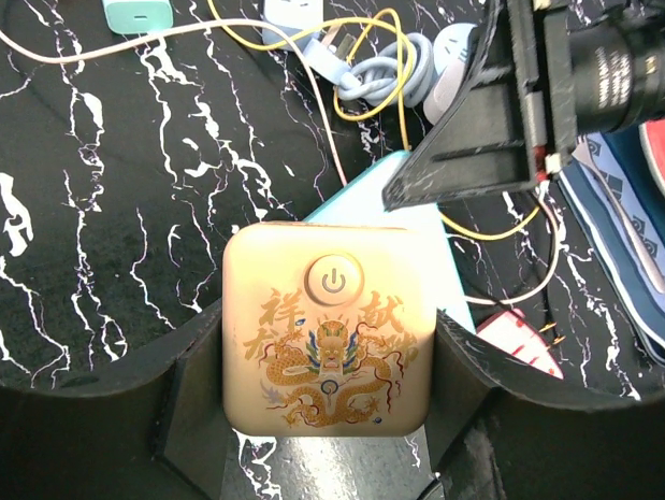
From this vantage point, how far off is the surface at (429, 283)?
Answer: Around 0.107 metres.
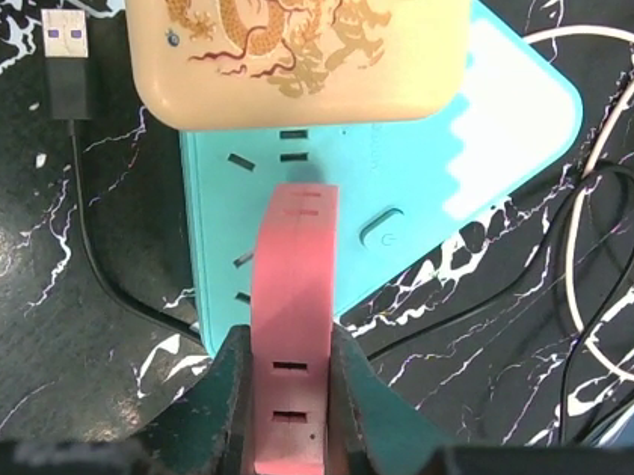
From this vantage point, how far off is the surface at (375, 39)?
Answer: Around 0.105 metres.
